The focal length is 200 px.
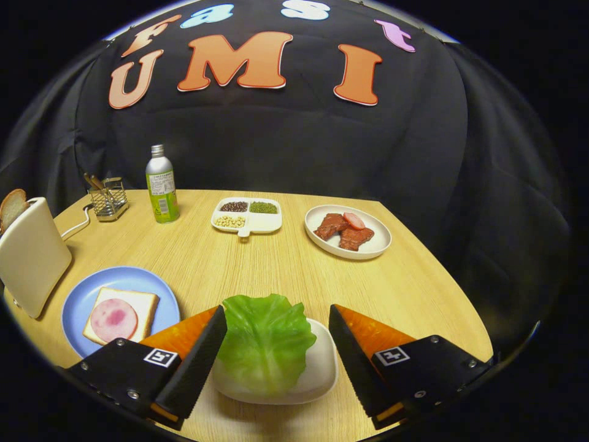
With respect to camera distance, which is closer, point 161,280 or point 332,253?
point 161,280

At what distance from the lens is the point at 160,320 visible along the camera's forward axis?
7.26 inches

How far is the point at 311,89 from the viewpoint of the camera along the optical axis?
0.511 meters

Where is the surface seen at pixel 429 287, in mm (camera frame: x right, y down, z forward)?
(280, 150, 322)

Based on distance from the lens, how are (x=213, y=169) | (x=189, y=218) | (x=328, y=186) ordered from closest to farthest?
(x=189, y=218) → (x=213, y=169) → (x=328, y=186)

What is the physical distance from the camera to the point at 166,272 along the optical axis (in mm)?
273

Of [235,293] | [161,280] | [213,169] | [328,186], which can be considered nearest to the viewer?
[161,280]

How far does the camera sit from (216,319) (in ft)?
0.379

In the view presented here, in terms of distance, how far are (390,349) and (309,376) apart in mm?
154

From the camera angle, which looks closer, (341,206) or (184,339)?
(184,339)

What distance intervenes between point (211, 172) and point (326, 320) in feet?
2.086

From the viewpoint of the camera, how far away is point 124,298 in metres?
0.180

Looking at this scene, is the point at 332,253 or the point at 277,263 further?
the point at 332,253

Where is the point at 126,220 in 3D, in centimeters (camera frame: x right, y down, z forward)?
(-42.5, -0.7, 38.2)

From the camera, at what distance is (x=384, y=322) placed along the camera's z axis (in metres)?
0.242

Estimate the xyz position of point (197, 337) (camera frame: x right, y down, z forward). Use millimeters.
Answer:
(-54, 77, 87)

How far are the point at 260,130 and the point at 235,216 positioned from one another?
0.350 meters

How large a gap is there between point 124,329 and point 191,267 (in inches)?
6.74

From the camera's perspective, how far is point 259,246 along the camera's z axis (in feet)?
1.266

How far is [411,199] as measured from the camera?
75.7cm

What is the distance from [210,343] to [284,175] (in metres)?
0.645

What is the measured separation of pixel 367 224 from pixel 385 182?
32.8 centimetres

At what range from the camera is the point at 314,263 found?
1.190 ft
